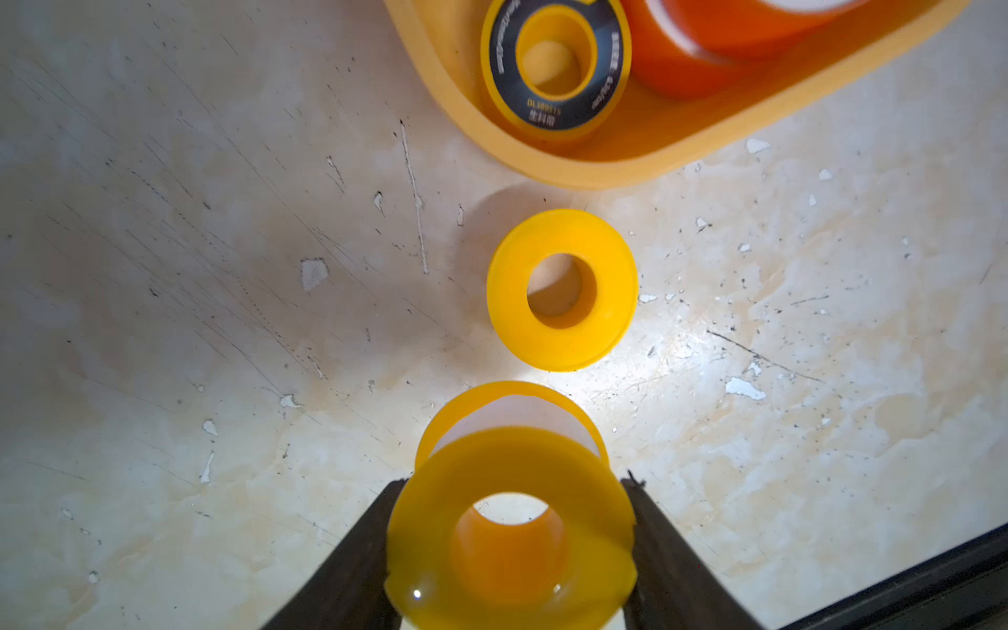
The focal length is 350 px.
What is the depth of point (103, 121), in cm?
13.3
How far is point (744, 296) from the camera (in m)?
0.16
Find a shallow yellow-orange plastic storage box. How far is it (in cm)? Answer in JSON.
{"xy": [820, 69], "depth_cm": 8.7}
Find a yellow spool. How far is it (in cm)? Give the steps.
Location: (478, 571)
Edges: (395, 505), (630, 505)
Span in the image = 630 - 395 = 235 px
Actual span ≈ 4.8 cm
Distance = focal length × actual span / span in the image = 350 × 4.8 / 235 = 7.1 cm
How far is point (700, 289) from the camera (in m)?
0.16
